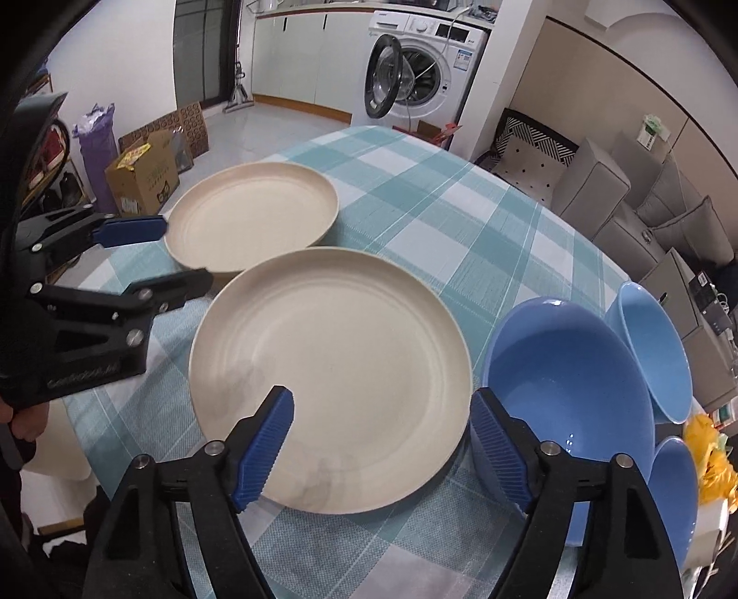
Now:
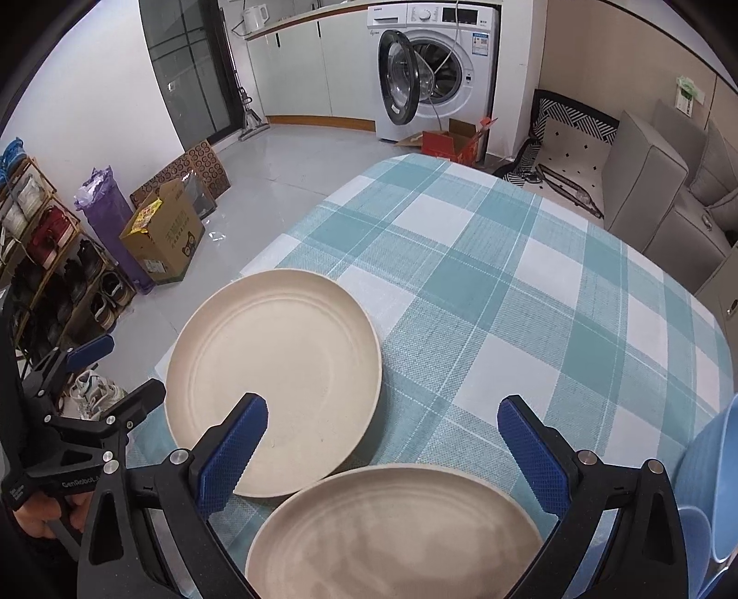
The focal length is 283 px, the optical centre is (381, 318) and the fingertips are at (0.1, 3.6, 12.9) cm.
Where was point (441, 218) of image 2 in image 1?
[393, 161]
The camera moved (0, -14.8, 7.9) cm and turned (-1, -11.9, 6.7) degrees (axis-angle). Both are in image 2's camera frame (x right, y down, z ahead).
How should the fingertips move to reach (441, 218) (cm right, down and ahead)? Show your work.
In image 1: (393, 161)
Lens distortion: too large to triangulate
Estimated depth ≈ 31.5 cm
Right of the camera ≈ 7.0 cm
Down from the camera ≈ -11.8 cm
From the fingertips = (right, down, depth) − fingertips = (7.0, -11.8, 31.5) − (0.1, 3.6, 12.9) = (6.9, -15.4, 18.6) cm
Between the fingers? no
